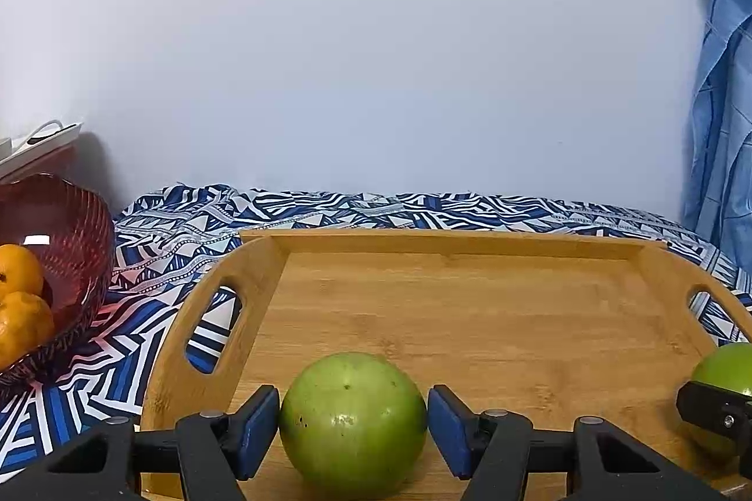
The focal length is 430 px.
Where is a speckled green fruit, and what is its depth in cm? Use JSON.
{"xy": [353, 416], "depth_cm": 13.3}
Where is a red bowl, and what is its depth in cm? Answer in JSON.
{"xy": [62, 222], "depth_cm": 32.4}
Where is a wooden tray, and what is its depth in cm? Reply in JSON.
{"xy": [553, 329], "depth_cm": 25.7}
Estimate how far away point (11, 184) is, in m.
0.315
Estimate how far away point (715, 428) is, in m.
0.133
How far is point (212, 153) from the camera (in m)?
0.577
